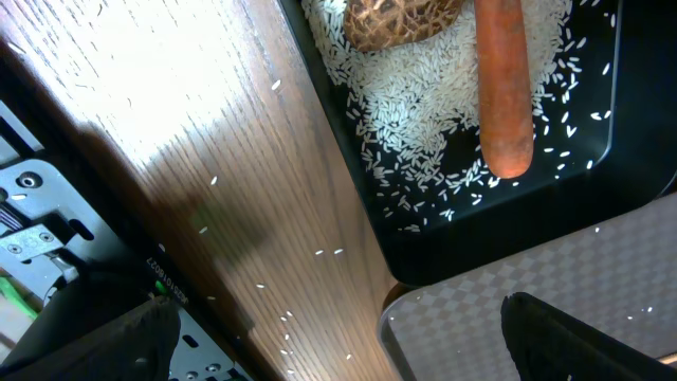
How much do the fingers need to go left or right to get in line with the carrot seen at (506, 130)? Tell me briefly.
Roughly 9.2 centimetres right.
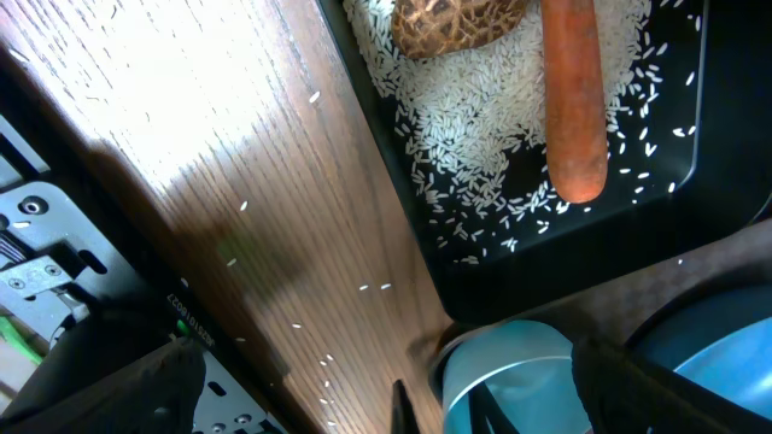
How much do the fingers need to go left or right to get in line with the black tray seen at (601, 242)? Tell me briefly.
Roughly 13.3 centimetres right.
